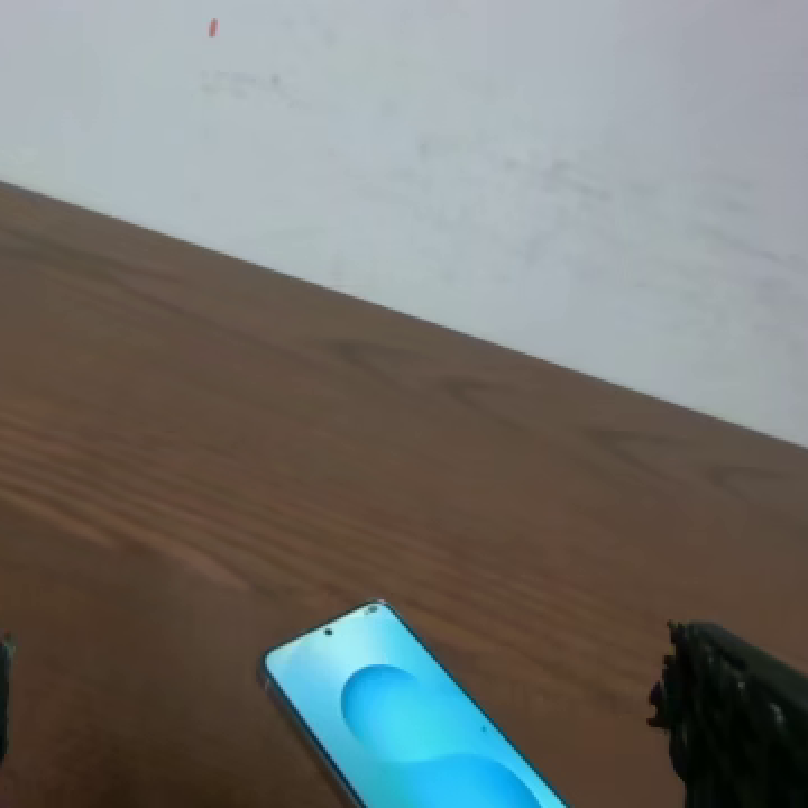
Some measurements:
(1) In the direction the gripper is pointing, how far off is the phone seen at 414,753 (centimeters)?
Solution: approximately 11.2 centimeters
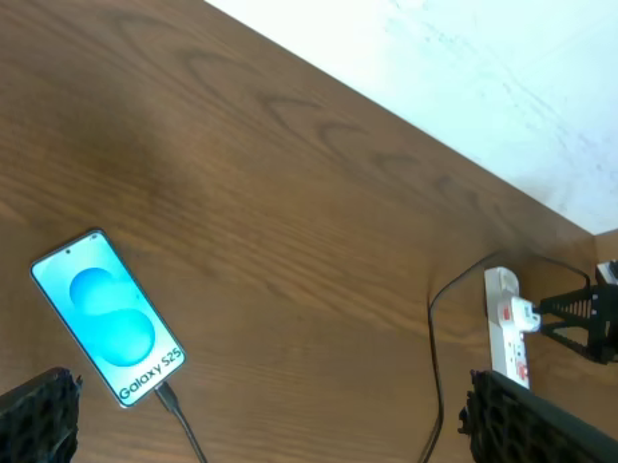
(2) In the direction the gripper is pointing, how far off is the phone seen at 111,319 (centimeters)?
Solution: approximately 23.7 centimeters
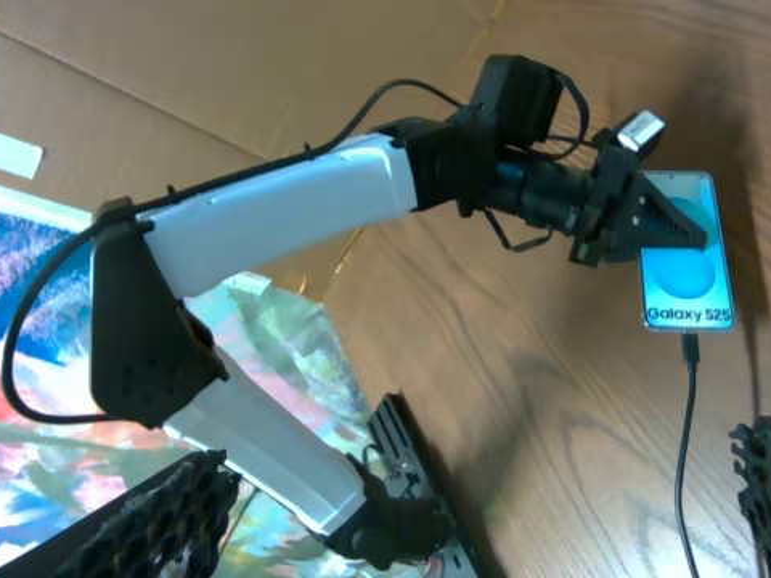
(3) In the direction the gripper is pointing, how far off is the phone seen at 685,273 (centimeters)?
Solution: approximately 31.3 centimeters
